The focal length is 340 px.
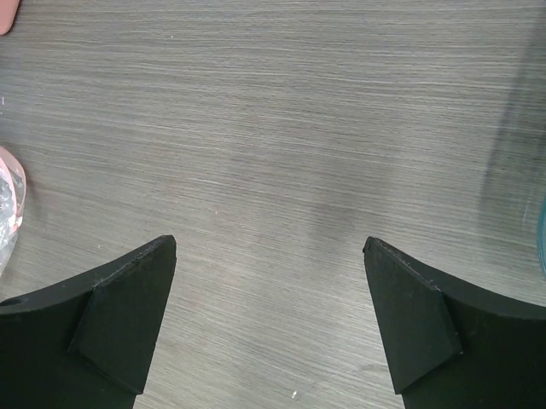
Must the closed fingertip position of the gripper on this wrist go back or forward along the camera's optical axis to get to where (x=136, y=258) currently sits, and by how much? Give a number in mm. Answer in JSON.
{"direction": "back", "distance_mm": 38}

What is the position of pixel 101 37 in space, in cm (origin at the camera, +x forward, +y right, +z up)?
(41.8, -21.8, 21.1)

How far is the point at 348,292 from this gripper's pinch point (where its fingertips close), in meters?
0.19

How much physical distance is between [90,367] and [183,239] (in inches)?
11.55

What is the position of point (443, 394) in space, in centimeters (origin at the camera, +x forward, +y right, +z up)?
(8.3, 4.3, -4.8)

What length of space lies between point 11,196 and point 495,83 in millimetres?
564

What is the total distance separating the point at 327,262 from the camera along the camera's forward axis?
12.47 inches

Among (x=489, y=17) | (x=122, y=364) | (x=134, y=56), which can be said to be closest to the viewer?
(x=122, y=364)

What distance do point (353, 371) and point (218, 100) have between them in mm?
303

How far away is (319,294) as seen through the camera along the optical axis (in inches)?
12.54

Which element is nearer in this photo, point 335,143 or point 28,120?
point 335,143

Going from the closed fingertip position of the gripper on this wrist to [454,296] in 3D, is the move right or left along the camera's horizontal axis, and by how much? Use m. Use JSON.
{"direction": "right", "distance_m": 0.047}

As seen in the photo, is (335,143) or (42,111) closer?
(335,143)

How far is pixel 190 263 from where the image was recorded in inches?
14.44

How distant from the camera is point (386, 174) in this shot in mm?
300

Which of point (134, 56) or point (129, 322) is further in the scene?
point (134, 56)

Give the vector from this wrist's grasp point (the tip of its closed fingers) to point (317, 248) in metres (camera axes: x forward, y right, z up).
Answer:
(0.171, 0.044, -0.024)

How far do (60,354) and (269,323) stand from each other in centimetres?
28.1

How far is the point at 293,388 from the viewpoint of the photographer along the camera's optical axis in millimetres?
325

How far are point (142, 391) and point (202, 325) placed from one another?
25.6 centimetres

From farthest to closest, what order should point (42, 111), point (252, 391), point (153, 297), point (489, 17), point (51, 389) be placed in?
point (42, 111) → point (252, 391) → point (489, 17) → point (153, 297) → point (51, 389)

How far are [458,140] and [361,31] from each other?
134mm

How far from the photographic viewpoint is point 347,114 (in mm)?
313

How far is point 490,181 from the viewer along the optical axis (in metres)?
0.27

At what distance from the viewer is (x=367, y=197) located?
0.31m

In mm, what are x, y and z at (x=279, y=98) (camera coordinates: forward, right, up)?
(336, 5, 107)

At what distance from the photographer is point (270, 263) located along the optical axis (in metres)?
0.34
